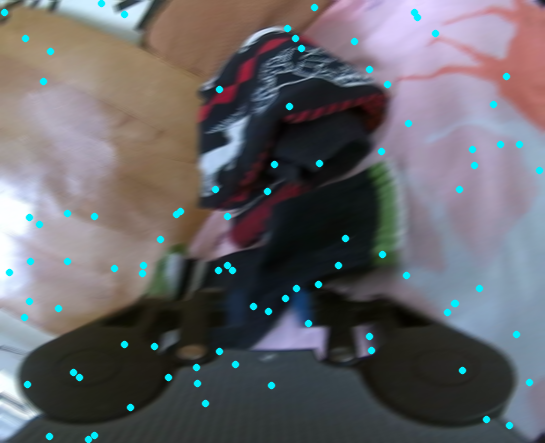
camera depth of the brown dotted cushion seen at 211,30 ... 23.1 cm
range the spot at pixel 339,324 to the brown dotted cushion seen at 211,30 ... 33.0 cm
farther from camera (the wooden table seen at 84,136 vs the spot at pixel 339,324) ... the wooden table seen at 84,136
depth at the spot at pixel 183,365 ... 5.4 cm
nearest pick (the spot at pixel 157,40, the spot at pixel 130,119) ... the spot at pixel 157,40
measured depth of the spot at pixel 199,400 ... 4.2 cm
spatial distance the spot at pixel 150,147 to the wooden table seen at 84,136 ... 10.6 cm
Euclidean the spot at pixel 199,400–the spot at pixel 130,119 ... 34.0 cm
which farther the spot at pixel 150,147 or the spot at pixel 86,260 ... the spot at pixel 86,260
